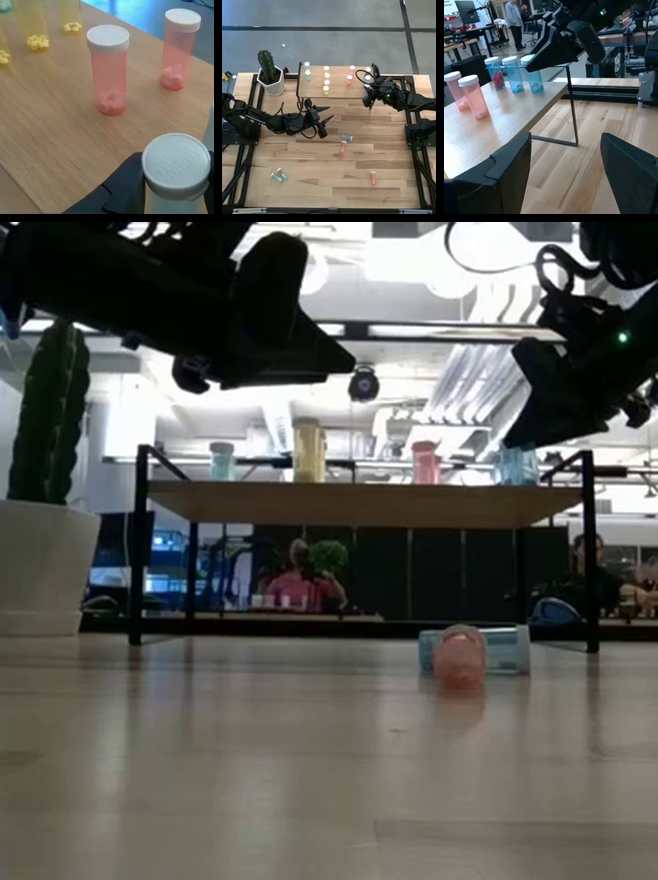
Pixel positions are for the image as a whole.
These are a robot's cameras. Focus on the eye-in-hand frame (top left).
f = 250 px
Which is nearer to the camera, would you say: pixel (163, 64) or the pale blue bottle at (171, 188)? Answer: the pale blue bottle at (171, 188)
Estimate the camera's range to pixel (192, 153). Answer: 0.090 metres
Quick one: depth of pixel (157, 117)? Answer: 0.194 metres
Is pixel (8, 59) less than 0.53 metres away from where the picture was taken? Answer: yes
Guess how far pixel (200, 80) is from the lens. Answer: 0.223 metres
Does the gap between the lens and pixel (152, 159) exceed 0.2 metres? Answer: no
